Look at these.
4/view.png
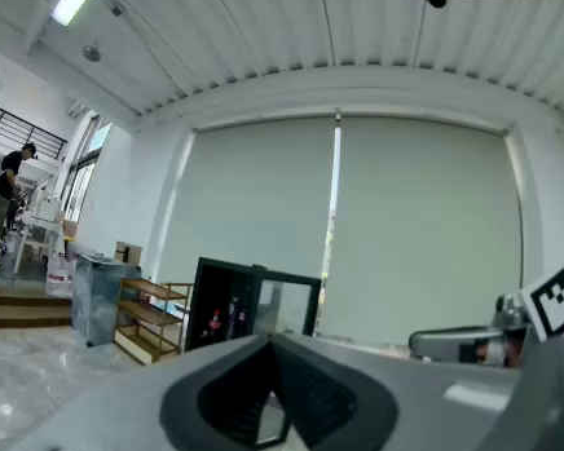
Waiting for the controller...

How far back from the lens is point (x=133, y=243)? From the viewpoint of this photo, point (x=133, y=243) is 181 cm away.
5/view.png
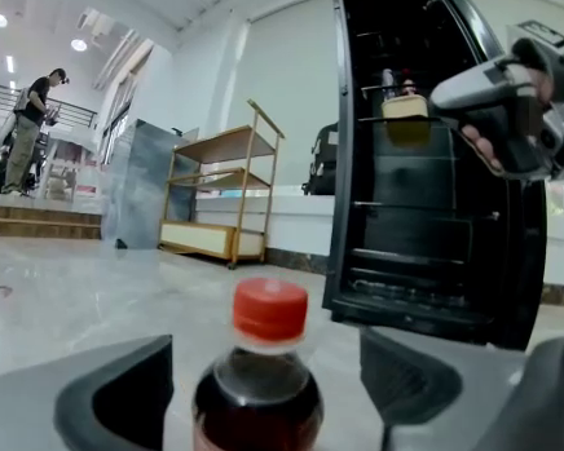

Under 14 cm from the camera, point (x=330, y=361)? nope
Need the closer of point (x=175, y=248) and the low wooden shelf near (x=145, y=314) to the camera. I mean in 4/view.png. Between point (x=175, y=248) and the low wooden shelf near (x=145, y=314), the one that comes first in depth is the low wooden shelf near (x=145, y=314).
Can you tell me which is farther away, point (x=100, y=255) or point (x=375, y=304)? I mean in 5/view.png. Between point (x=100, y=255) and point (x=375, y=304), the object deeper in the scene is point (x=100, y=255).
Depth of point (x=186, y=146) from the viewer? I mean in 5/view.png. Measured from the camera, point (x=186, y=146) is 106 cm away.
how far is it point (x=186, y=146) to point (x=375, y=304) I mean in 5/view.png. A string stretched from point (x=186, y=146) to point (x=375, y=304) would measure 122 cm.
